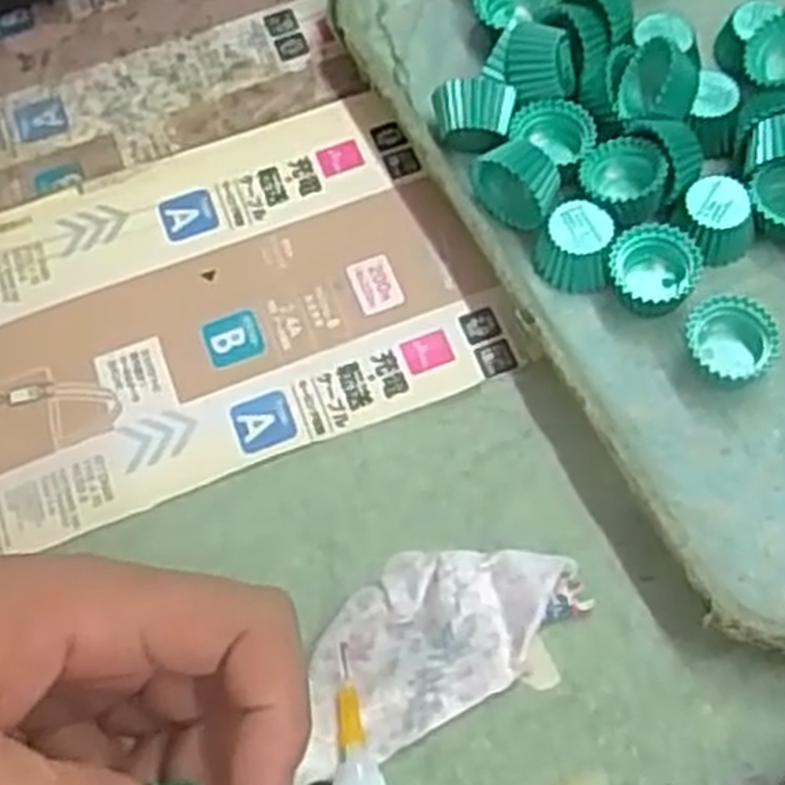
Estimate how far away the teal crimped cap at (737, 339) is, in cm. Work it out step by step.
Endpoints: (684, 339), (779, 339)
Physical size ≈ 3.3 cm
Size in the image = 779 - 684 = 95 px
Focal length ≈ 1060 px
Distance from the camera = focal length * physical size / size in the image = 1060 * 3.3 / 95 = 36.8 cm
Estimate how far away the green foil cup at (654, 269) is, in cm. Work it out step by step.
Endpoints: (607, 266), (702, 266)
Physical size ≈ 3.4 cm
Size in the image = 702 - 607 = 95 px
Distance from the camera = focal length * physical size / size in the image = 1060 * 3.4 / 95 = 37.9 cm
